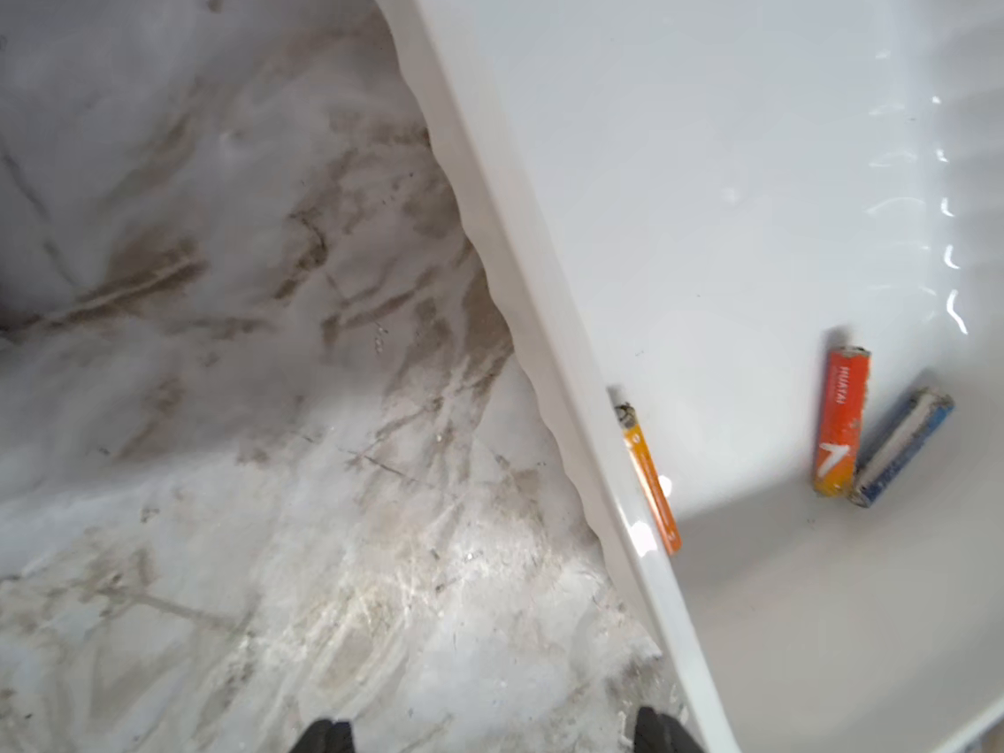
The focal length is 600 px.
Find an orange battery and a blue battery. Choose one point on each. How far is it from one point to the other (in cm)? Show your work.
Orange battery: at (846, 360), depth ~ 17.6 cm
Blue battery: at (923, 412), depth ~ 18.6 cm
Offset in the image plane ~ 3.3 cm
Depth offset = 18.6 - 17.6 = 1.0 cm
Distance = sqrt(offset in the image plane**2 + depth offset**2) = sqrt(3.3**2 + 1.0**2) = 3.4 cm
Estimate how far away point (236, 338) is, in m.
0.133
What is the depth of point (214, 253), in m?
0.128
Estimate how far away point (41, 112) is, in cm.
11.4
